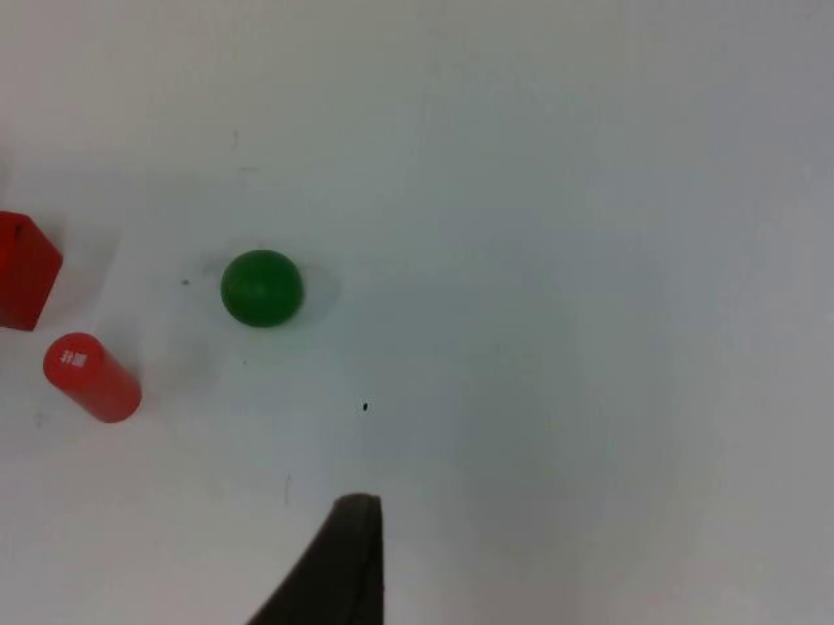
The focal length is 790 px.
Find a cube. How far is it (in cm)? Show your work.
Location: (24, 270)
Edges: (31, 219), (31, 331)
Apparent span = 331 - 219 = 112 px
Physical span ~ 6.5 cm
Distance = focal length * physical span / apparent span = 790 * 6.5 / 112 = 45.8 cm
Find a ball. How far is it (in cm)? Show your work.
Location: (262, 288)
Edges: (220, 289), (304, 289)
Apparent span = 304 - 220 = 84 px
Physical span ~ 4.5 cm
Distance = focal length * physical span / apparent span = 790 * 4.5 / 84 = 42.3 cm
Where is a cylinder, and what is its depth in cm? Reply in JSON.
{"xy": [91, 378], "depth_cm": 38.4}
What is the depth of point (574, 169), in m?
0.508
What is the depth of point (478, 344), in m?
0.457
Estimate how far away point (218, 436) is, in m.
0.434
